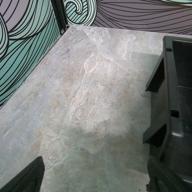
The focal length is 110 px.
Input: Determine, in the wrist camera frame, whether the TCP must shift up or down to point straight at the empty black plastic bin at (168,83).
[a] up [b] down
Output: a
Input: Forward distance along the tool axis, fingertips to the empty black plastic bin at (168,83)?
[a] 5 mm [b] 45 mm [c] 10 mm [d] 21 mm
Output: b
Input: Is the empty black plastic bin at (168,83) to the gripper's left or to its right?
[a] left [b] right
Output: b
